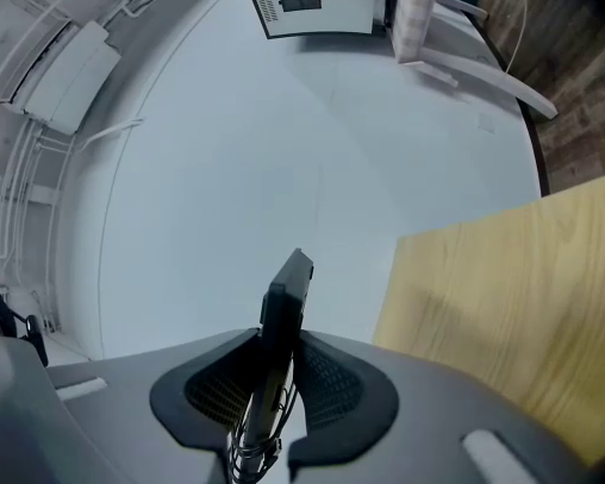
In this image, the depth of the spot at (x=189, y=356) is roughly 0.058 meters.
The depth of the spot at (x=365, y=364) is 0.065 meters.
The spot at (x=162, y=381) is at a depth of 0.039 meters.
The photo places the spot at (x=269, y=327) at a depth of 0.085 meters.
In this image, the depth of the spot at (x=231, y=381) is roughly 0.069 meters.
The estimated distance from the spot at (x=269, y=327) to the spot at (x=231, y=381) is 0.033 meters.
